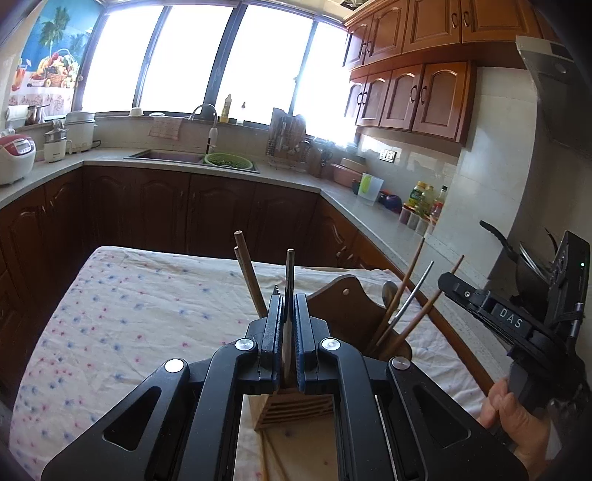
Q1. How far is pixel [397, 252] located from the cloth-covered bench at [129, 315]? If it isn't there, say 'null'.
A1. 69.9 cm

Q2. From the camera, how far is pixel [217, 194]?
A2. 114.5 cm

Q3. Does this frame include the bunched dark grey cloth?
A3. no

